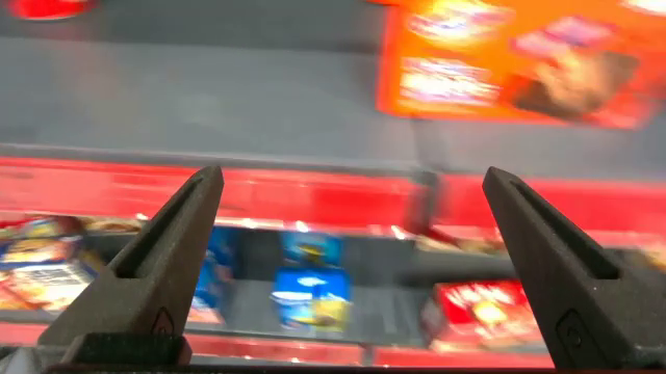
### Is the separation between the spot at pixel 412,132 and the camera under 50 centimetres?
yes

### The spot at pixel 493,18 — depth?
20.0 centimetres

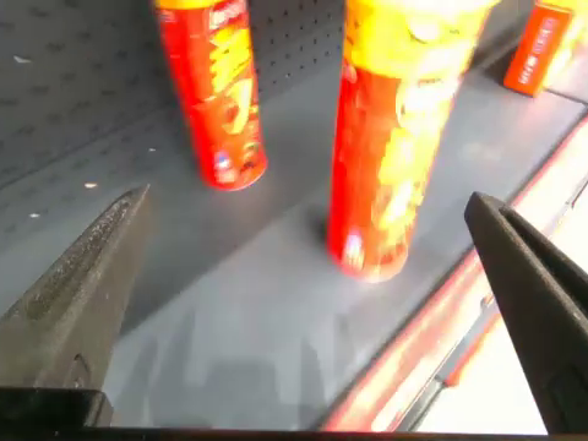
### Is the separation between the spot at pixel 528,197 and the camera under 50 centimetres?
yes

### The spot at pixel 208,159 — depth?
36.8 centimetres

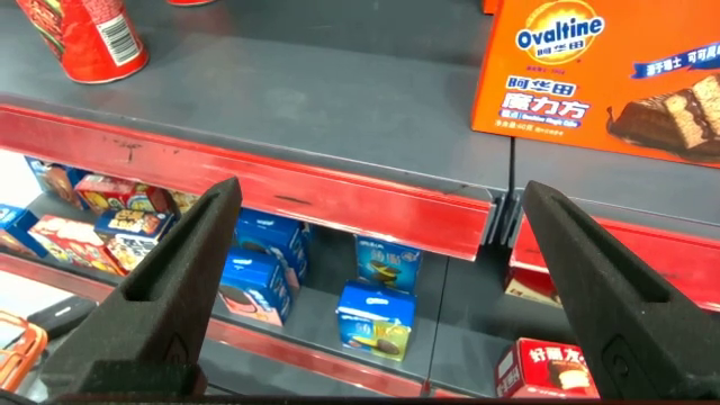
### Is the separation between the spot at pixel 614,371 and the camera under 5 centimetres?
no

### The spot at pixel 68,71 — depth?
31.1 centimetres

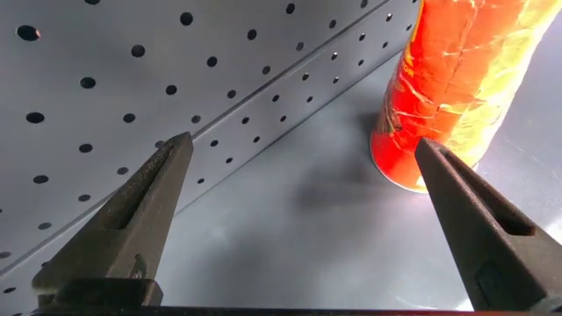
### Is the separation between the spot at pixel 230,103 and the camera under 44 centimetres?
yes

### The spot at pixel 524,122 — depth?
19.7 centimetres

